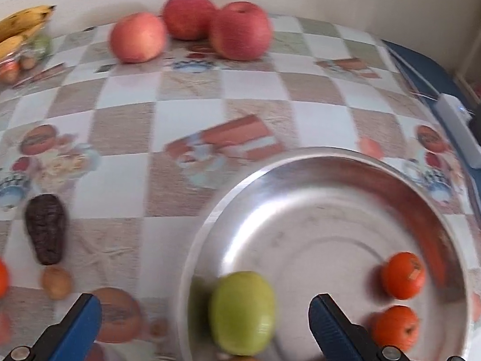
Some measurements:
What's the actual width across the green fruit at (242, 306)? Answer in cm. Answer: Roughly 3.7 cm.
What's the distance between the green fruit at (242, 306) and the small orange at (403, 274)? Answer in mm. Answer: They're about 118 mm apart.
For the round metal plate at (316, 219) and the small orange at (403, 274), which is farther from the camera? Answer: Farther: the round metal plate
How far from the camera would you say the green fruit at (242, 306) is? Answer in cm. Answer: The depth is 14.3 cm.
